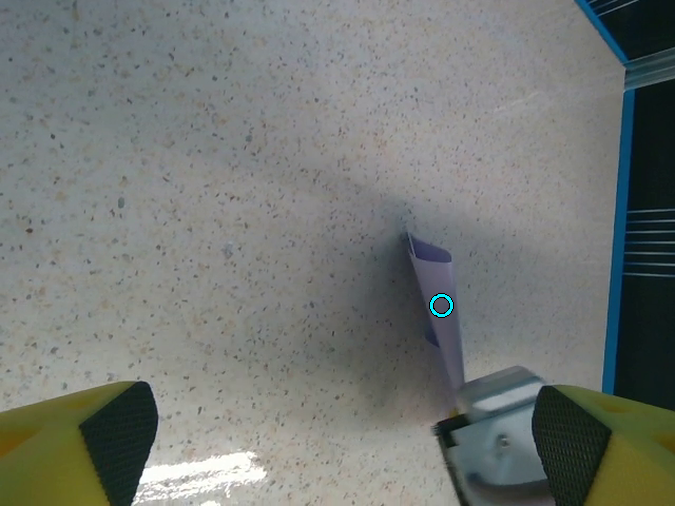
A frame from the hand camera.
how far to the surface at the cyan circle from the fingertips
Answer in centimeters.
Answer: Approximately 24 cm
